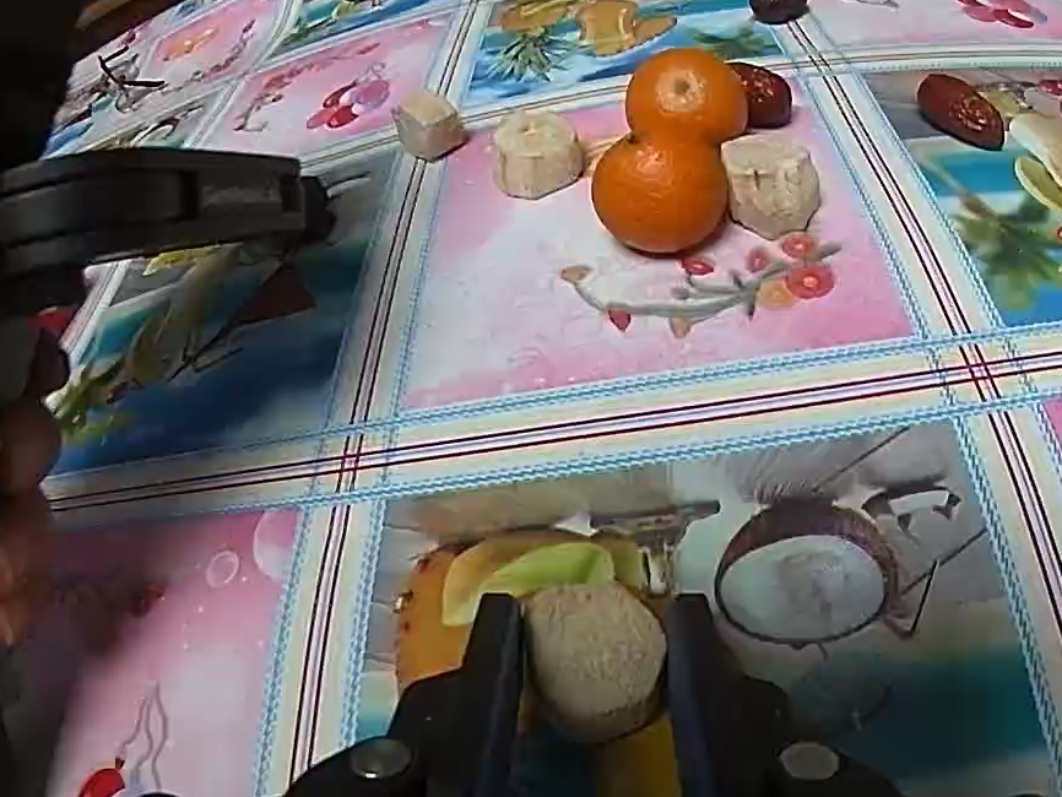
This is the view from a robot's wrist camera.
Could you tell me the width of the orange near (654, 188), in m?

The orange near (654, 188): about 0.03 m.

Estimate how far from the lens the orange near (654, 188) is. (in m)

0.17 m or so.

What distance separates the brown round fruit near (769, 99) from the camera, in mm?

About 200 mm.

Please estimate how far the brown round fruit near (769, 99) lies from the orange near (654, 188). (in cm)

I'd say 6 cm.

